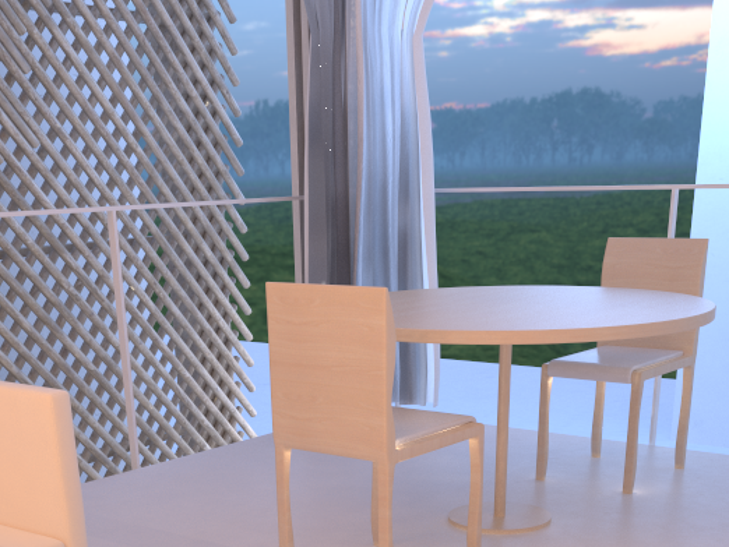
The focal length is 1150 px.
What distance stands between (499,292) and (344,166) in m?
0.67

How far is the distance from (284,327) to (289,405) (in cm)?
10

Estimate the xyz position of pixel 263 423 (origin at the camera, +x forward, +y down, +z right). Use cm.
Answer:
(987, 122, -85)

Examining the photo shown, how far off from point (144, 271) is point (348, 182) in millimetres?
2237

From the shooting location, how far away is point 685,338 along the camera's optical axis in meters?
2.21

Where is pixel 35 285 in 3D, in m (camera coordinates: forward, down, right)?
(4.28, 0.05, -1.16)

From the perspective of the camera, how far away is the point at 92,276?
593 cm

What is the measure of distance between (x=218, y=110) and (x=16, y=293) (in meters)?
1.33

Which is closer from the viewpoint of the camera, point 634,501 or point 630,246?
point 634,501

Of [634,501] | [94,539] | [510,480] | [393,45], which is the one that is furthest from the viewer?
[393,45]

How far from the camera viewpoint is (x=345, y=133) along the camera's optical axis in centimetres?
268

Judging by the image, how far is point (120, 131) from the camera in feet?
15.4

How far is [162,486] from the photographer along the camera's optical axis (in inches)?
85.2

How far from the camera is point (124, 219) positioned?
184 inches

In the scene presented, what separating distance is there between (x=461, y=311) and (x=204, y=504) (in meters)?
0.59

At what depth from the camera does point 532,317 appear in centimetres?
171

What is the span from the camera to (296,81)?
275 cm

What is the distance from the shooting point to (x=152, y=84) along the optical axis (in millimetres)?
4820

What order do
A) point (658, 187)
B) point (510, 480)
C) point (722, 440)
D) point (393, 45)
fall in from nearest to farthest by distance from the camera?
point (510, 480)
point (658, 187)
point (393, 45)
point (722, 440)

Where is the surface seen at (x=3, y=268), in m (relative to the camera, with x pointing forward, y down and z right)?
(4.14, -0.01, -1.23)

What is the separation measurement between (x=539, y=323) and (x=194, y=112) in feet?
12.2

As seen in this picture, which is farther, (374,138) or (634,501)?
(374,138)
